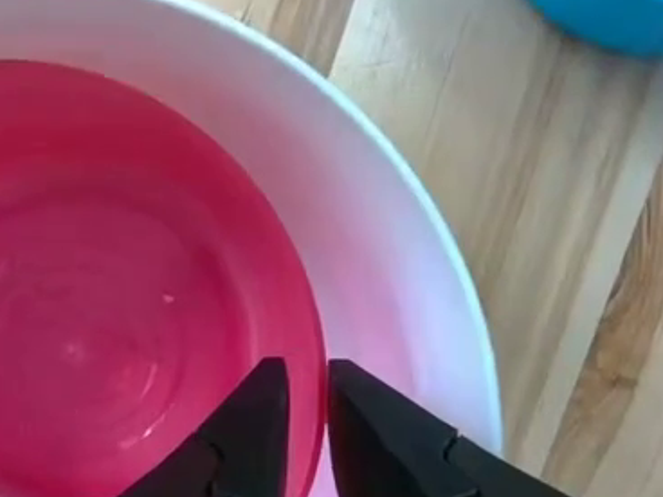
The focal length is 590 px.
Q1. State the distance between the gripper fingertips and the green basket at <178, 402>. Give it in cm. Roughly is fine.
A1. I can't answer that: there isn't a green basket in the photo.

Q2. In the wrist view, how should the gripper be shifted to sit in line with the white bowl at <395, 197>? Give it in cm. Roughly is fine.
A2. right 1 cm / up 4 cm

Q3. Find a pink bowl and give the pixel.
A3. <15, 305>

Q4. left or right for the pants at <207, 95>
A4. I can't spot any pants.

